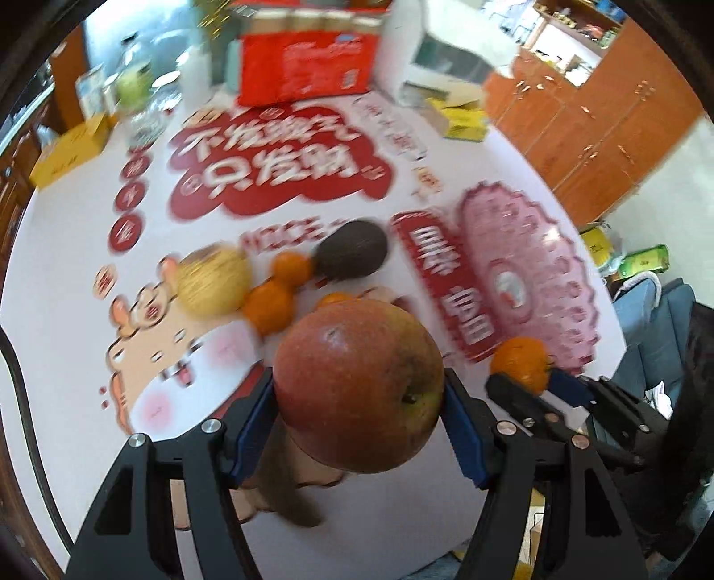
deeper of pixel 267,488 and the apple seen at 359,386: Pixel 267,488
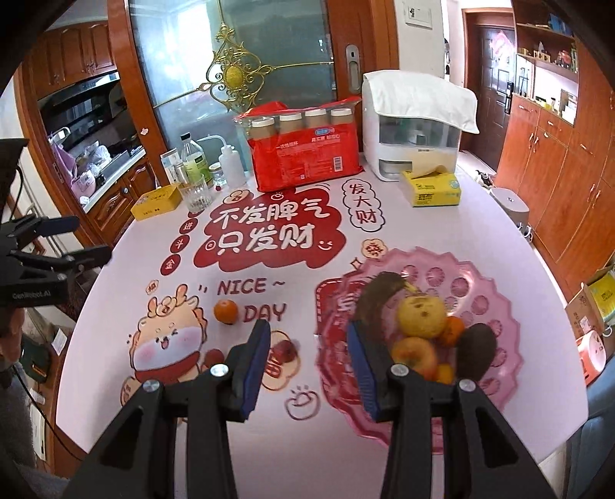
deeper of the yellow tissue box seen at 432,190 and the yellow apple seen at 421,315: The yellow tissue box
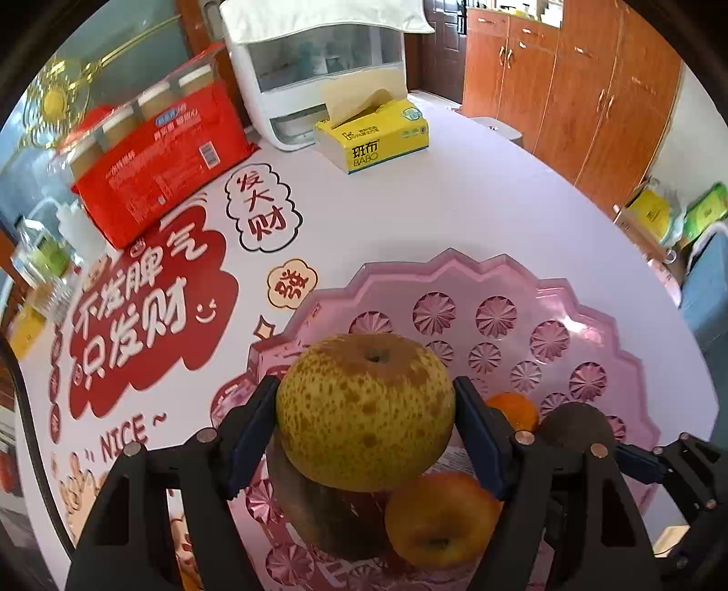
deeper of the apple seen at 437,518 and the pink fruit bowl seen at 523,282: The pink fruit bowl
